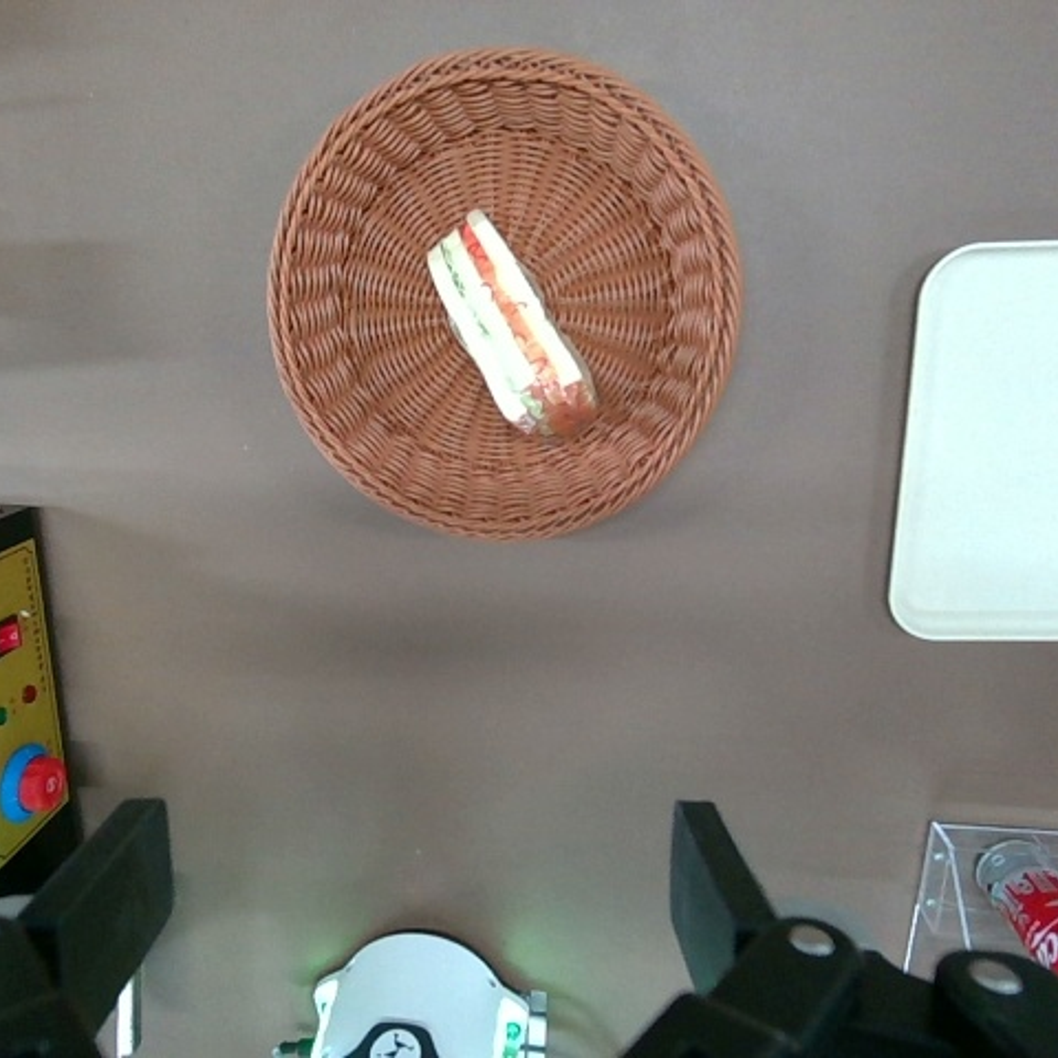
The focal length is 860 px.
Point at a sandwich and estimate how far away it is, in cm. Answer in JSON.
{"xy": [516, 325], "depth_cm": 48.6}
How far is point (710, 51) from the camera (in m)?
0.521
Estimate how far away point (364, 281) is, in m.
0.570
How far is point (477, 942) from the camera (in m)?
0.727
